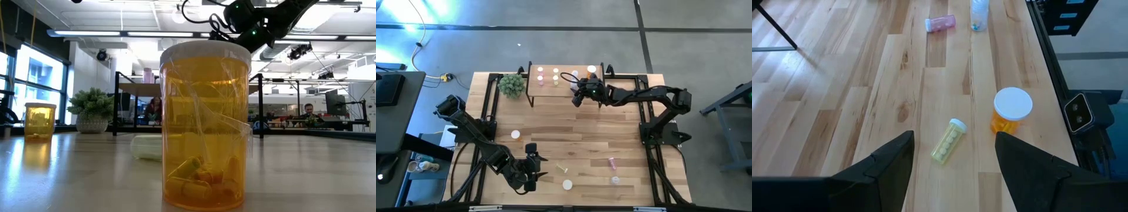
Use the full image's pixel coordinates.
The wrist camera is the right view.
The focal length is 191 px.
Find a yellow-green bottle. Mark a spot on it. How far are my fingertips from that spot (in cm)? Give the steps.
Where the fingertips would meet: pixel (958, 141), depth ≈ 11.0 cm
Yellow-green bottle: pixel (948, 140), depth ≈ 28.4 cm
Ahead = object depth - fingertip depth = 28.4 - 11.0 = 17.4 cm
Right of the fingertips ≈ 0.2 cm
Down from the fingertips ≈ 3.0 cm
Distance = √(ahead² + right² + down²) = √(17.4² + 0.2² + 3.0²) = 17.7 cm
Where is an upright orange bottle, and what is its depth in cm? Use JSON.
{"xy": [1010, 112], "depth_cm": 22.7}
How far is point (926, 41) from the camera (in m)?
0.398
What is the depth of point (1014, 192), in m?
0.086
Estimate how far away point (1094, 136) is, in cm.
23.5
